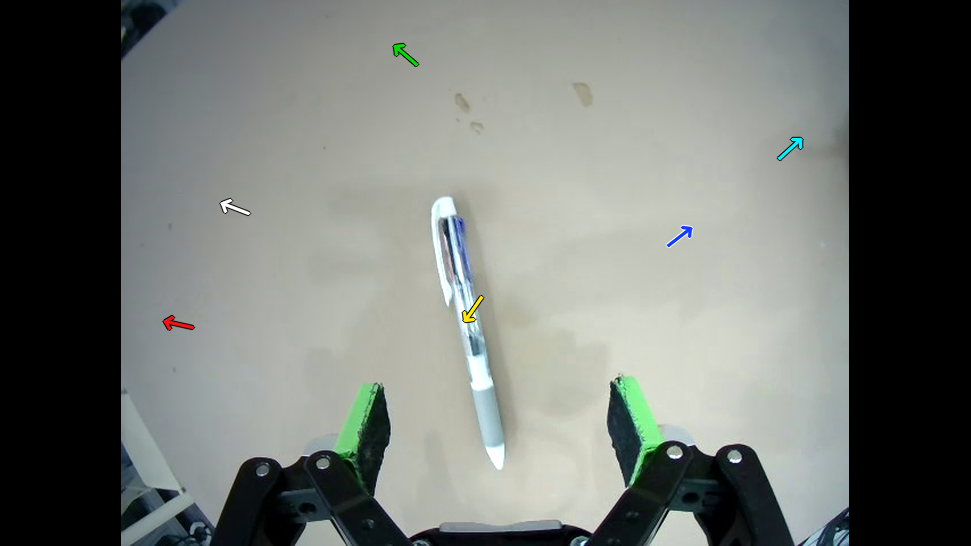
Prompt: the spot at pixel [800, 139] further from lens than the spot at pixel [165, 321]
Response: No

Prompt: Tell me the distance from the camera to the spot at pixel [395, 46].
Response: Roughly 177 millimeters.

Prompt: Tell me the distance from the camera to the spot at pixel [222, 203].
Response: About 192 millimeters.

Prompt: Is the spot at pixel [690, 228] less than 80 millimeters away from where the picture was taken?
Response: No

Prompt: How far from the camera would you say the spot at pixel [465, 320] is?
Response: Depth: 191 millimeters.

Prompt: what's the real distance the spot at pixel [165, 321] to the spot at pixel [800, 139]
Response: Roughly 397 millimeters in a straight line.

